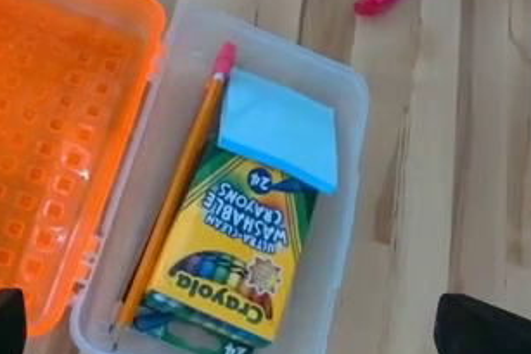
Looking at the picture, what's the actual width of the yellow-green crayon pack at (225, 270)?
2.9 inches

distance from camera to the pencil at (229, 52)?
14.2 inches

Need depth of the yellow-green crayon pack at (225, 270) from the camera.
11.8 inches

